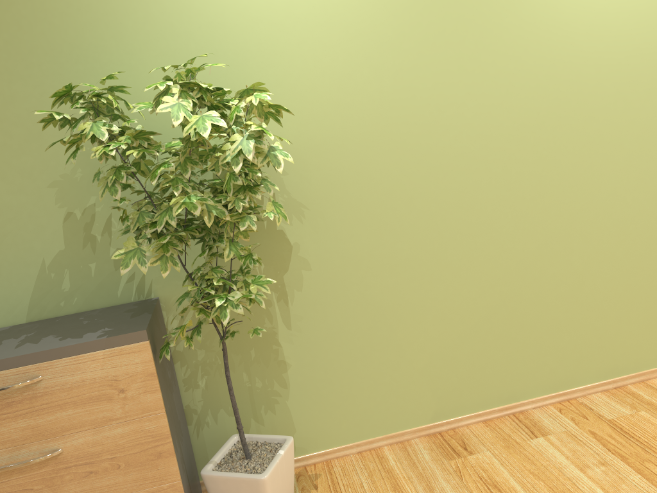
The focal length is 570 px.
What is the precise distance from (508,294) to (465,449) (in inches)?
30.5

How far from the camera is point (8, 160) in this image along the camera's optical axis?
231 centimetres

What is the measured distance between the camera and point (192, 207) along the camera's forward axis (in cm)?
190

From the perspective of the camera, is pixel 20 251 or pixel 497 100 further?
pixel 497 100

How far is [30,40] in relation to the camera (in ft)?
7.39

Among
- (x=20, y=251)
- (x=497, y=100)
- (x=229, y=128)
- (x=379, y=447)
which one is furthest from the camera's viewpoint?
(x=379, y=447)

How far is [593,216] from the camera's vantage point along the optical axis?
9.38ft

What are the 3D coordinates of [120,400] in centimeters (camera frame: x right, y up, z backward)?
(-76, -56, -208)

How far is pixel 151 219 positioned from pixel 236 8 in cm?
97

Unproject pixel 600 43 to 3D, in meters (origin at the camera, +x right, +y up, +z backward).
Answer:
(1.29, 0.96, -2.71)

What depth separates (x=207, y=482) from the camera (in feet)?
7.50

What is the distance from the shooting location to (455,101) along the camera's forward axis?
2.62m

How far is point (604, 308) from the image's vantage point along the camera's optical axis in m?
2.96

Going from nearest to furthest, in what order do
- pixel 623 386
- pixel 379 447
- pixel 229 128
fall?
pixel 229 128
pixel 379 447
pixel 623 386

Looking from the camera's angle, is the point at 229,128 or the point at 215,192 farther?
the point at 215,192

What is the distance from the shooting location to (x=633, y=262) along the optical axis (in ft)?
9.68

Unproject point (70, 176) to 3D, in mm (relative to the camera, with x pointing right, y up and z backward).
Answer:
(-1073, 292, -2364)

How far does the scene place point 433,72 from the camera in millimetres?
2580

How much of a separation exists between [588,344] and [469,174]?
1136 millimetres

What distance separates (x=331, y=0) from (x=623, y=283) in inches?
80.2

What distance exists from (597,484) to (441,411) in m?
0.78

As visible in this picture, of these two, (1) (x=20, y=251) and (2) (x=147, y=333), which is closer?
(2) (x=147, y=333)

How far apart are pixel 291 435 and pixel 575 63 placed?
224 centimetres
